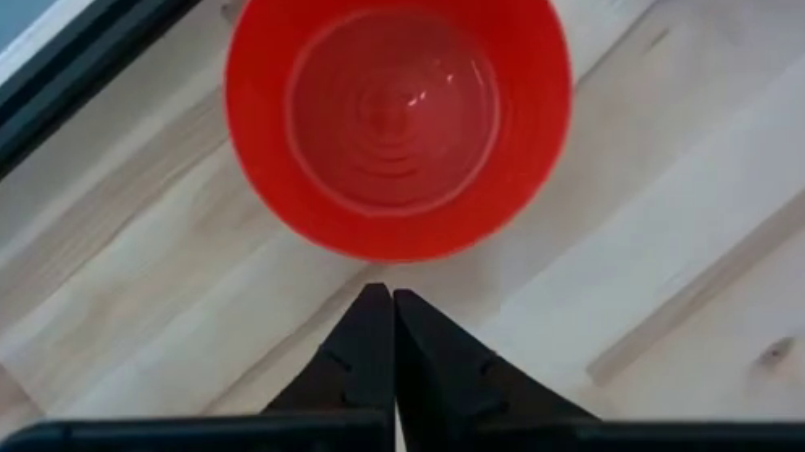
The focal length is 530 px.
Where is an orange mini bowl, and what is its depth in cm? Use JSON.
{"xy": [400, 73], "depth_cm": 22.9}
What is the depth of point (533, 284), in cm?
23.0
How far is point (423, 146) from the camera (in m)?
0.230
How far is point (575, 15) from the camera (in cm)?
22.8
